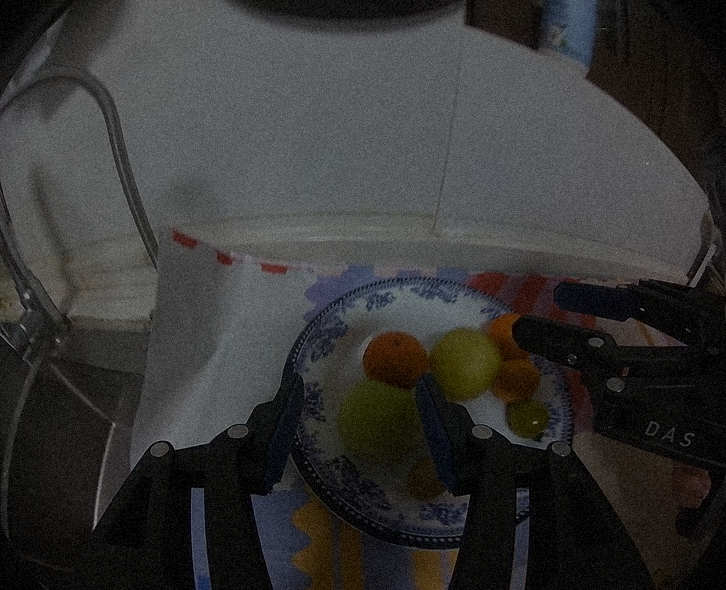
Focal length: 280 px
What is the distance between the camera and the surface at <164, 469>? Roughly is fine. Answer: approx. 5 cm
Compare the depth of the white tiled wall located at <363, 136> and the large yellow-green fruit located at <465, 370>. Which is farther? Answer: the white tiled wall
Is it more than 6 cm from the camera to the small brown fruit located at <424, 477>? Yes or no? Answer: yes
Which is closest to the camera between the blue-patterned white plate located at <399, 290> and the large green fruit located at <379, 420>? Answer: the large green fruit
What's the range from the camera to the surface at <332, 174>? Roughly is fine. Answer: approx. 22 cm
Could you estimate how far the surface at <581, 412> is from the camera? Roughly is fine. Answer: approx. 17 cm
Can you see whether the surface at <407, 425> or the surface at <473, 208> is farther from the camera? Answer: the surface at <473, 208>
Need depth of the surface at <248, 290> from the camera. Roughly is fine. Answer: approx. 23 cm
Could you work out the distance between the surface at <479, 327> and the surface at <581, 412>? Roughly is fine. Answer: approx. 12 cm
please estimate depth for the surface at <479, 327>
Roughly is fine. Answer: approx. 23 cm
